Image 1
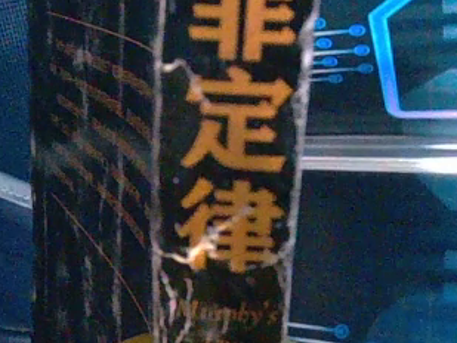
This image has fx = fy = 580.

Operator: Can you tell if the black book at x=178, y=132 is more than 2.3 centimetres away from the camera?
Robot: yes
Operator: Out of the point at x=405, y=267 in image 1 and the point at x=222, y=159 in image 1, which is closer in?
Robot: point at x=222, y=159 in image 1
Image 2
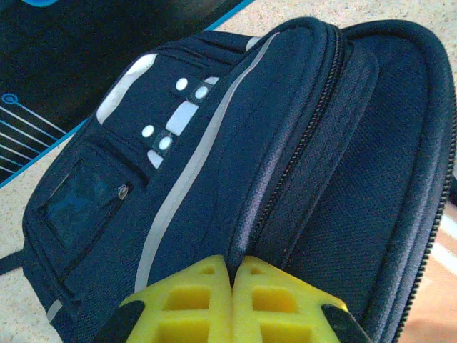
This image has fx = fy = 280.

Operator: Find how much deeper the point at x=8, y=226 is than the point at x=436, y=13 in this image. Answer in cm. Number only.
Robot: 7.1
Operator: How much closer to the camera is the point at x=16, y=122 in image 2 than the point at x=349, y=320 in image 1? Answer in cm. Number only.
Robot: 37.5
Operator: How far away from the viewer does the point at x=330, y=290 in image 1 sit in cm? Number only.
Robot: 79.8
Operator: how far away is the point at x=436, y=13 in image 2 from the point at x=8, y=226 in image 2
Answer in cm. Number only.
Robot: 64.8
